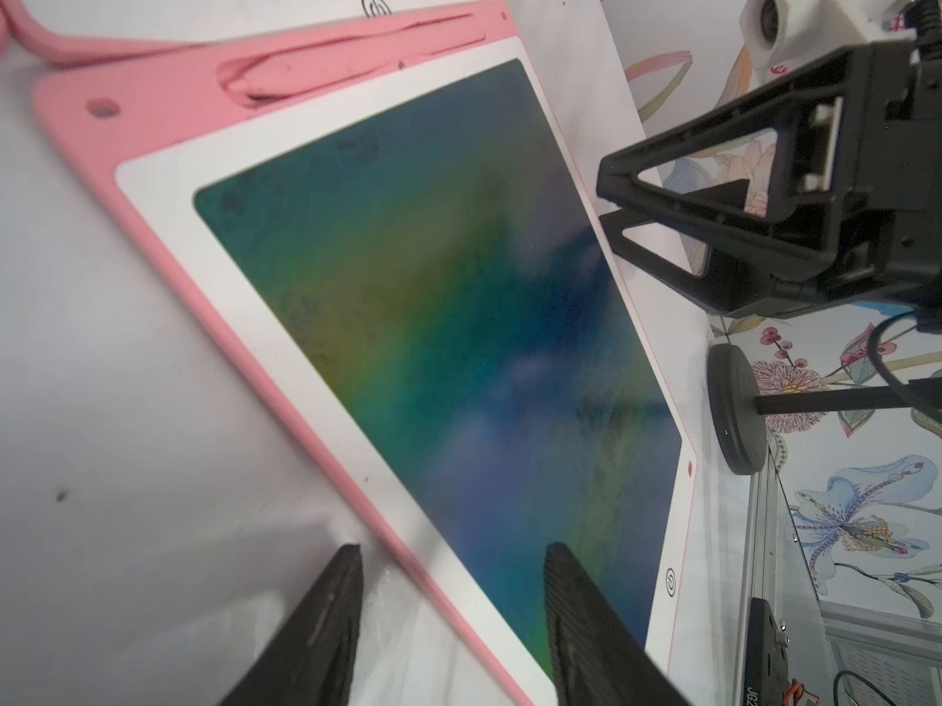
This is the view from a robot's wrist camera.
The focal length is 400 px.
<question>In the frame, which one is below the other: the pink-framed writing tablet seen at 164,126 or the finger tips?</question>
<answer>the finger tips</answer>
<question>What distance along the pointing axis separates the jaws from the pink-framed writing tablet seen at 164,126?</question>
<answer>0.03 metres</answer>
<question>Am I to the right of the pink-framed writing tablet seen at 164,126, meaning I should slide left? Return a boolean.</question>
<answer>true</answer>
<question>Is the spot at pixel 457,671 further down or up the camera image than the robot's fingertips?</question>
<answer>down</answer>
